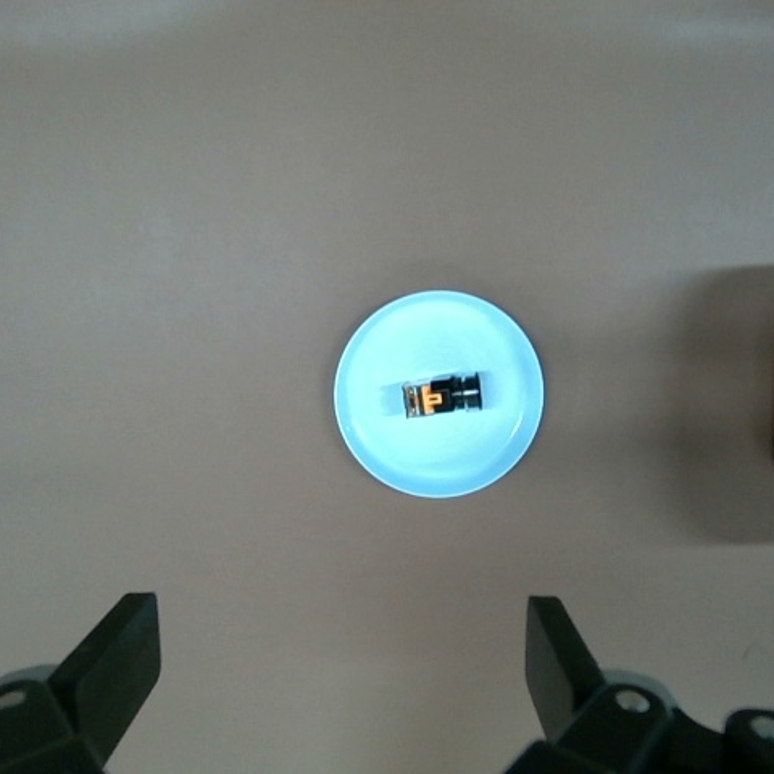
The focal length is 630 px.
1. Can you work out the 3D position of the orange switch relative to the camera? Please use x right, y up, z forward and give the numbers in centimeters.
5.1, 0.0, 53.3
